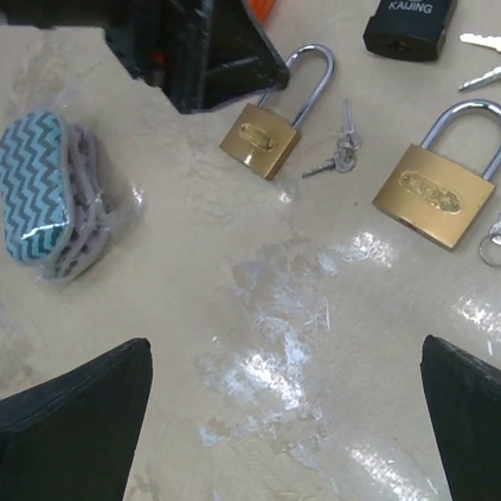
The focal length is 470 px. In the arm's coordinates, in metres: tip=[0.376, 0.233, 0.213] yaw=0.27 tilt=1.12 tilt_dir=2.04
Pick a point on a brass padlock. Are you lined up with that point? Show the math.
Brass padlock: at (430, 192)
Spot straight below the gripper: (392, 368)
Offset right in the picture ≈ 0.034 m
Offset up in the picture ≈ 0.117 m
Picture right, in the arm's axes = (cos(yaw), sin(yaw)) = (cos(0.27), sin(0.27)) = (0.964, 0.267)
Picture up, in the arm's axes = (-sin(yaw), cos(yaw)) = (-0.267, 0.964)
Move = offset right × picture right + offset up × picture up = 0.034 × (0.964, 0.267) + 0.117 × (-0.267, 0.964) = (0.002, 0.122) m
Goal = tip + move = (0.376, 0.233) + (0.002, 0.122) = (0.378, 0.355) m
Length of the move = √(0.002² + 0.122²) = 0.122 m
Lined up (within 0.02 m)? 0.122 ≥ 0.02, so no
